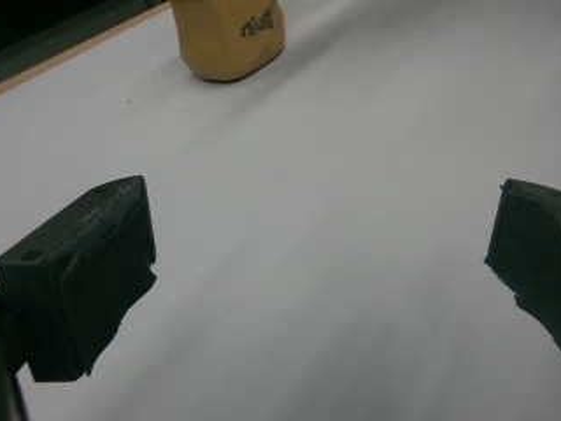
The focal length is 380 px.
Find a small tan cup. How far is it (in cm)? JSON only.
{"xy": [228, 37], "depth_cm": 26.3}
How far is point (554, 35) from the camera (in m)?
0.265
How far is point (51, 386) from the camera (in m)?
0.141
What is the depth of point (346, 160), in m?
0.206
